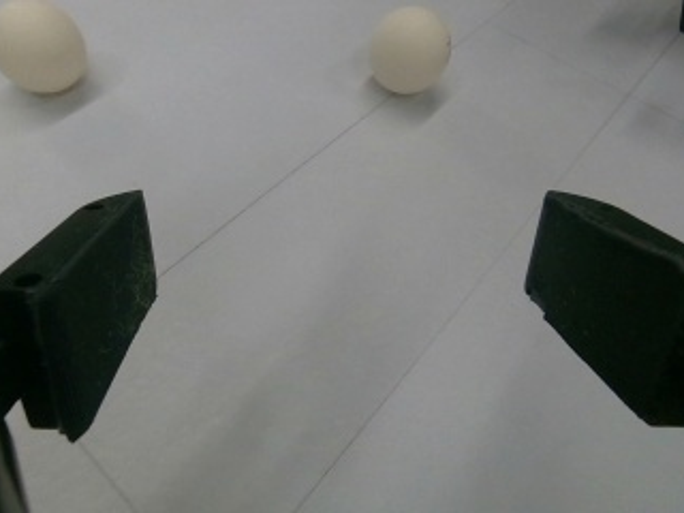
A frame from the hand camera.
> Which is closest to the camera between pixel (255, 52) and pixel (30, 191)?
Pixel (30, 191).
